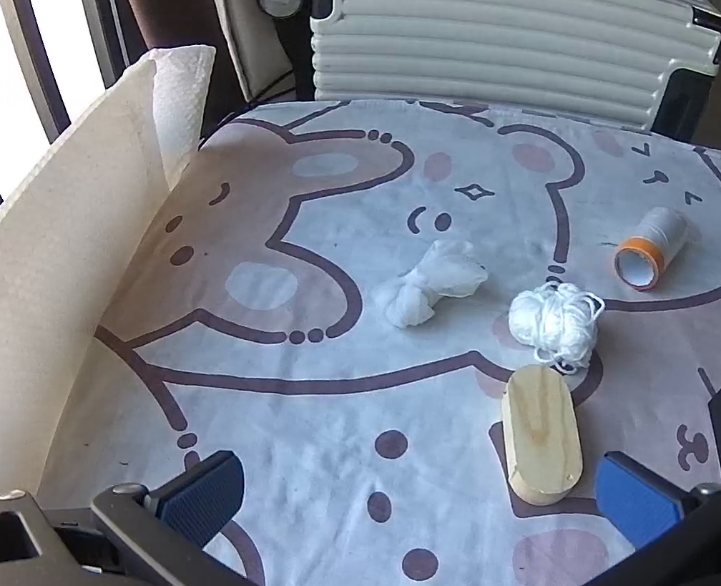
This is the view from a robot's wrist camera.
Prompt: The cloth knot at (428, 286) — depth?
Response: 15.0in

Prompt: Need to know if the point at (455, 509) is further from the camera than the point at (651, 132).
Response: nope

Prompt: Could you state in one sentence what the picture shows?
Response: The picture shows a gripper facing a few small household items placed on a cloth decorated with cartoon animals.

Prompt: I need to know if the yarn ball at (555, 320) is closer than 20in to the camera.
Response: yep

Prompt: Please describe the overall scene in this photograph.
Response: A surface covered with a cloth printed with cartoon animals holds several small objects, including a ball of white yarn, a rounded wooden block, a knotted piece of thin white material and a white cylinder with an orange band. A pale upright sheet stands along the left side, and a white ribbed object with dark corners is behind the surface. The dark jaws of a gripper with blue pads are visible at the lower edge.

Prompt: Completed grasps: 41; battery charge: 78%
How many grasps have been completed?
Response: 41 grasps

